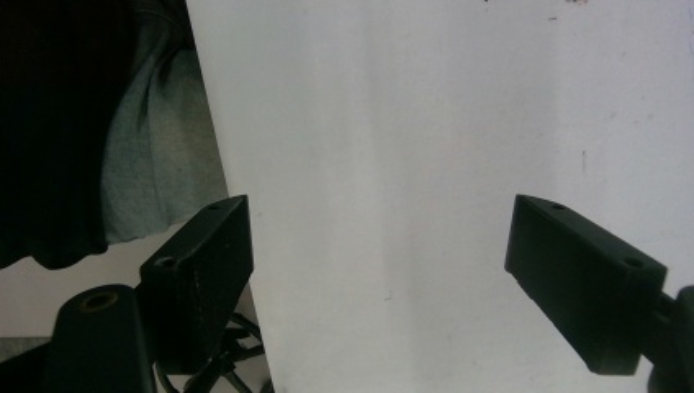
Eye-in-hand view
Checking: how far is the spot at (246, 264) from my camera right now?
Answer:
About 9.7 cm.
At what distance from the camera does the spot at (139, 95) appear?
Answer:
About 33.5 cm.
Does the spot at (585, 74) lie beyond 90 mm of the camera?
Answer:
Yes.
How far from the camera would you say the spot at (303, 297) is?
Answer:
About 25.6 cm.
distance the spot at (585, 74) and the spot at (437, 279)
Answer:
About 15.8 cm.
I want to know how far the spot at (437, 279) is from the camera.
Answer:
About 24.6 cm.
